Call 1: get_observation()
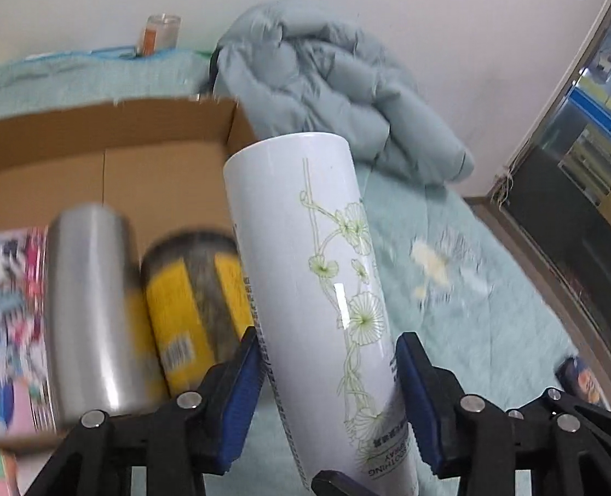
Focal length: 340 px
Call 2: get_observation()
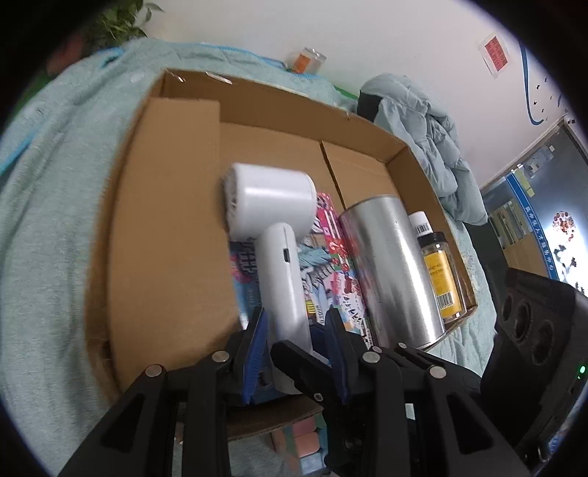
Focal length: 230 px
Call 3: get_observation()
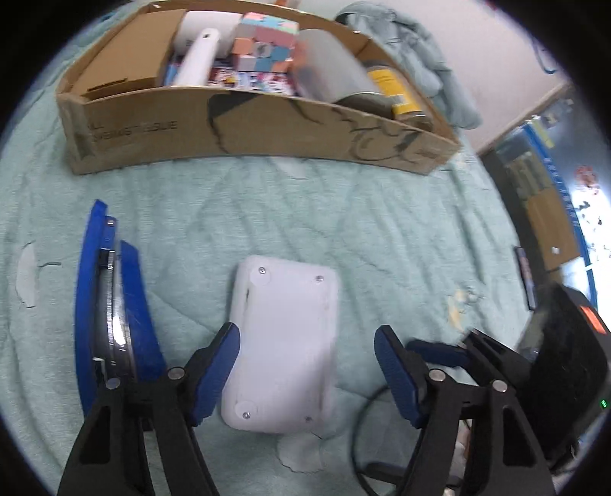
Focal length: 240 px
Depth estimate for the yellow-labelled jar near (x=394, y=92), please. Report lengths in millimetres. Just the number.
187
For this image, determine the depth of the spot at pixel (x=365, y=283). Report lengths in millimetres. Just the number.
181
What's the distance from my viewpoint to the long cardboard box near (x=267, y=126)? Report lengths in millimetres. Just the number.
146
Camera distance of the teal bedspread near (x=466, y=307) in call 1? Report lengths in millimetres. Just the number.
387
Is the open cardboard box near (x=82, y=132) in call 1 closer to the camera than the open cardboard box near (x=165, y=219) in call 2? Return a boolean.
false
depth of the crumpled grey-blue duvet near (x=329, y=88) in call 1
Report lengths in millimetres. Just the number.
456
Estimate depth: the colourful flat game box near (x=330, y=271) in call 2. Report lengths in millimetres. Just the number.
198
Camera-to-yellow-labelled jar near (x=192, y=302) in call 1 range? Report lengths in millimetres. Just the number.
200
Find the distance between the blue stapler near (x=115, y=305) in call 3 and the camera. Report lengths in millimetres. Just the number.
88
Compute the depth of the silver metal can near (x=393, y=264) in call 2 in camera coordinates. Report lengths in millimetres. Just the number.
191
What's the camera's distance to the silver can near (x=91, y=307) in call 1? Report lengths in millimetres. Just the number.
175
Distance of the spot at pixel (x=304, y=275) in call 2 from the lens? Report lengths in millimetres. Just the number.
184
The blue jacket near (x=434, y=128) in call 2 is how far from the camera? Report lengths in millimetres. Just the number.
410
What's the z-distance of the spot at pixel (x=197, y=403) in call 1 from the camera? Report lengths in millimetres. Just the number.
76
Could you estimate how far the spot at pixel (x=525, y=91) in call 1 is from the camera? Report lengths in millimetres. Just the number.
1436
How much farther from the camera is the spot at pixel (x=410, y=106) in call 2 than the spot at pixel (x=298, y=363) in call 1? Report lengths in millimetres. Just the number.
289
